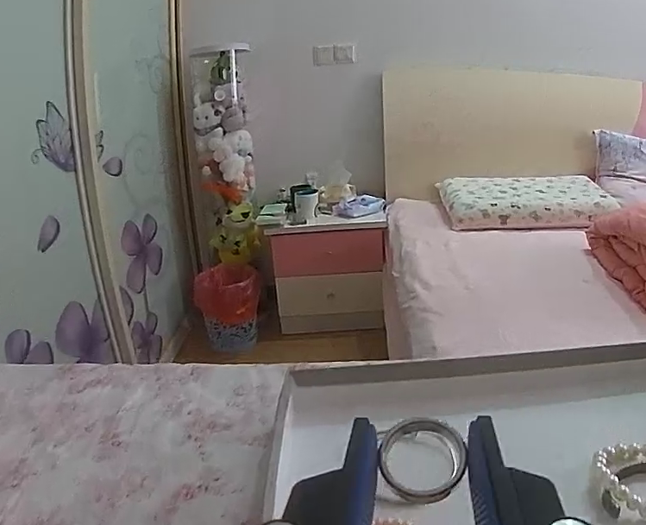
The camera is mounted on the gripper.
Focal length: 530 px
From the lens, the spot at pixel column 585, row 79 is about 2021 mm away.
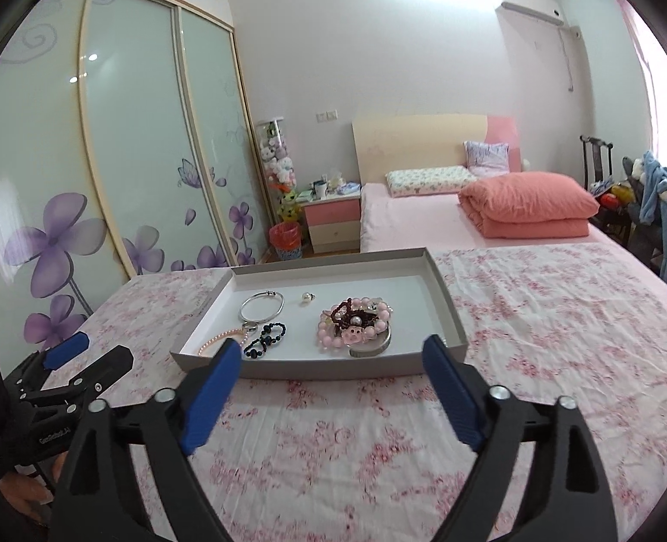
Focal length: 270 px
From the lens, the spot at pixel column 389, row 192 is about 1852 mm away.
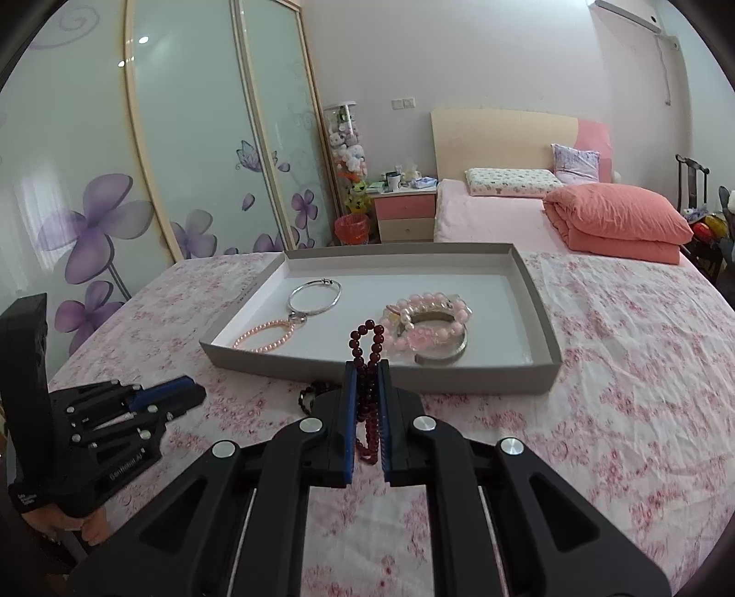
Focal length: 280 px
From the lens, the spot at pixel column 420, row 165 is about 2030 mm away.
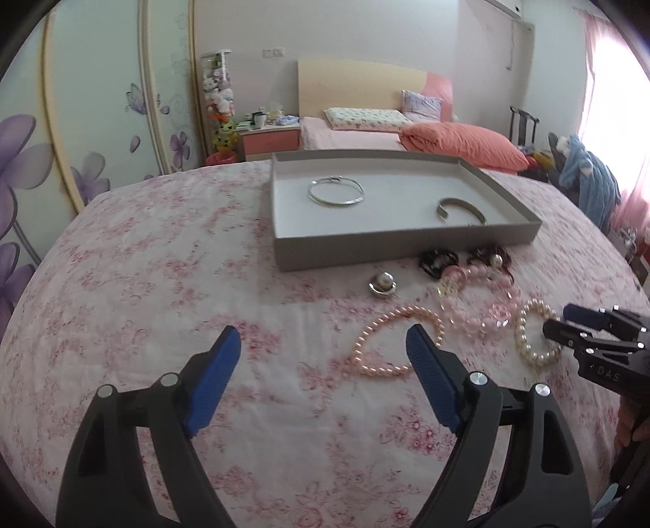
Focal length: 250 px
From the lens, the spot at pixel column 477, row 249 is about 225 mm away.
